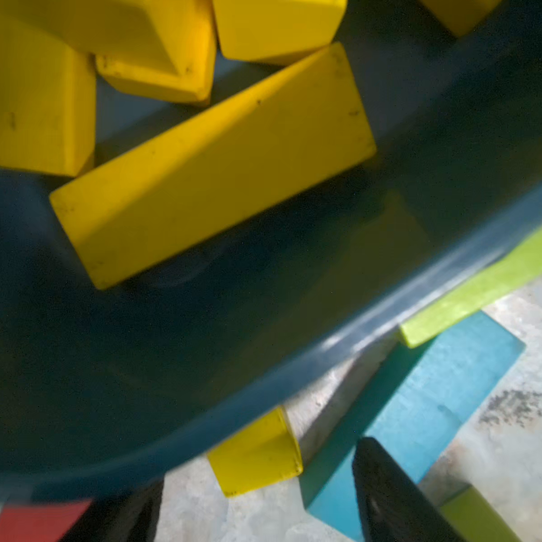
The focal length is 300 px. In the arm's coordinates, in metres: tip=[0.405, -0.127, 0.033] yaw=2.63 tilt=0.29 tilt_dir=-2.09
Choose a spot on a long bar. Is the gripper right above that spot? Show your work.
Long bar: at (212, 164)
Where the gripper would land: (259, 428)
Error right in the picture ≈ -0.014 m
Error up in the picture ≈ 0.080 m
Picture right, in the arm's axes = (cos(yaw), sin(yaw)) = (cos(2.63), sin(2.63)) = (-0.872, 0.490)
Picture up, in the arm's axes = (-sin(yaw), cos(yaw)) = (-0.490, -0.872)
Move = error right · picture right + error up · picture up = -0.014 · (-0.872, 0.490) + 0.080 · (-0.490, -0.872) = (-0.027, -0.077) m
Target = tip + move = (0.405, -0.127) + (-0.027, -0.077) = (0.378, -0.204) m
Length of the move = √((-0.027)² + (-0.077)²) = 0.082 m
Lined up (within 0.02 m)? 0.082 ≥ 0.02, so no
